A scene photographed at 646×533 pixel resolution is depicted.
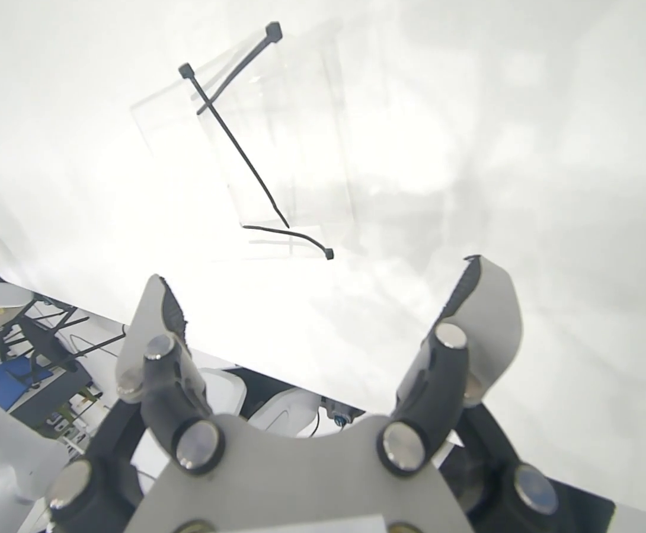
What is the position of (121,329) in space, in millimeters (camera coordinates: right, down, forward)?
(-1779, 556, 2258)

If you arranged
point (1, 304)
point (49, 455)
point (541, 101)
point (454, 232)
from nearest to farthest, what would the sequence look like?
1. point (541, 101)
2. point (454, 232)
3. point (49, 455)
4. point (1, 304)

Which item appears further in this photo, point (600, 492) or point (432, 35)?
point (600, 492)

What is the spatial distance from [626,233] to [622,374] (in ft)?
0.275

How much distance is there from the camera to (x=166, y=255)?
253mm

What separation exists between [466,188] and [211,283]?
0.701ft

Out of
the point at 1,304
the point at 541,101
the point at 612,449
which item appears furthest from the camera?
the point at 1,304

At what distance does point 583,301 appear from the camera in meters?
0.136

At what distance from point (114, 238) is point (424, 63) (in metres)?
0.317

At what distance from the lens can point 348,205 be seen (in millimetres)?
155

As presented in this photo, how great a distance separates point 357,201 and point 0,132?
38.2cm

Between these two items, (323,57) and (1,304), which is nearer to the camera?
(323,57)

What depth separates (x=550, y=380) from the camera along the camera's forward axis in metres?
0.165

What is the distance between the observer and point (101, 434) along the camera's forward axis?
0.225ft

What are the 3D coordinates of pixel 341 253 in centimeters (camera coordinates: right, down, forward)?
(1.3, -0.9, 17.4)

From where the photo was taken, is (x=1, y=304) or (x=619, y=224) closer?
(x=619, y=224)

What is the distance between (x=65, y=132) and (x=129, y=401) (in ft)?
0.896

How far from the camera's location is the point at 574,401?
0.166 meters

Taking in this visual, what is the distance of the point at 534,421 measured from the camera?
0.185 m

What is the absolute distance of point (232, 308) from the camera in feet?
0.834

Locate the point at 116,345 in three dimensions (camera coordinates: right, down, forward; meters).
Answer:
(-2.008, 0.769, 2.487)

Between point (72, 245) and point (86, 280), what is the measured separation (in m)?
0.059

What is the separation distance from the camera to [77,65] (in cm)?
17.6
